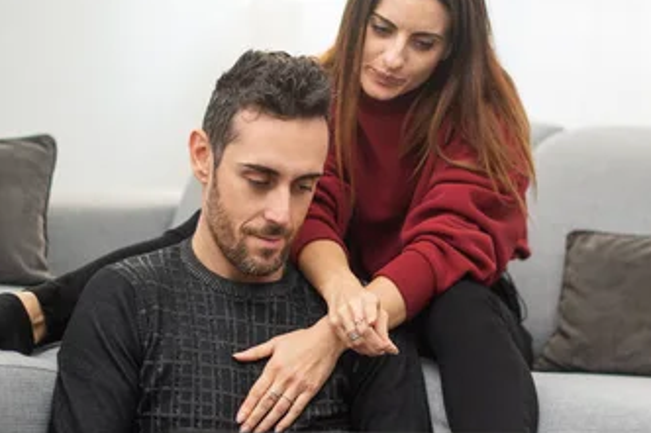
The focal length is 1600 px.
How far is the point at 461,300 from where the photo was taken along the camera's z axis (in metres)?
2.24

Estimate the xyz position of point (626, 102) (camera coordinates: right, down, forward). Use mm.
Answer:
(692, -262, 3665)

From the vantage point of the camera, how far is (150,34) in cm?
438

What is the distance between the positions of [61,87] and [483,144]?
7.25 ft

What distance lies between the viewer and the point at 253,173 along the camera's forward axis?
6.29ft

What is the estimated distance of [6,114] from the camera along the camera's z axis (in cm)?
433

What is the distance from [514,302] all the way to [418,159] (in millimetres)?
264

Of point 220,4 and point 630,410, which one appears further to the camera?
point 220,4

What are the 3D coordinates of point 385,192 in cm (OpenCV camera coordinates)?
(9, -4, 244)

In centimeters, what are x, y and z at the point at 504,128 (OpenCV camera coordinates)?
(27, -13, 244)

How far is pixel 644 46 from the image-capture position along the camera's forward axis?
3.64 metres

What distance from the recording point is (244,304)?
2004mm

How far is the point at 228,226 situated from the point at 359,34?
56 centimetres

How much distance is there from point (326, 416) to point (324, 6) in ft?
7.50

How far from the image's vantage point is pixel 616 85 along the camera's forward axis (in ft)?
12.1

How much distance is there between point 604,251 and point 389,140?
54 cm

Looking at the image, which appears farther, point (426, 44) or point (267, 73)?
point (426, 44)

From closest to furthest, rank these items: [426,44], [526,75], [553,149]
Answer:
[426,44] < [553,149] < [526,75]

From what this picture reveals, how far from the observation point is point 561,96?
375 centimetres

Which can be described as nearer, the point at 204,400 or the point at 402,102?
the point at 204,400

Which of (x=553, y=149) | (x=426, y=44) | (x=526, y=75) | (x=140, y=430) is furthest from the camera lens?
(x=526, y=75)

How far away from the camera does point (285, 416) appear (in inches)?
76.4

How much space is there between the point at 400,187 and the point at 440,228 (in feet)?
0.62
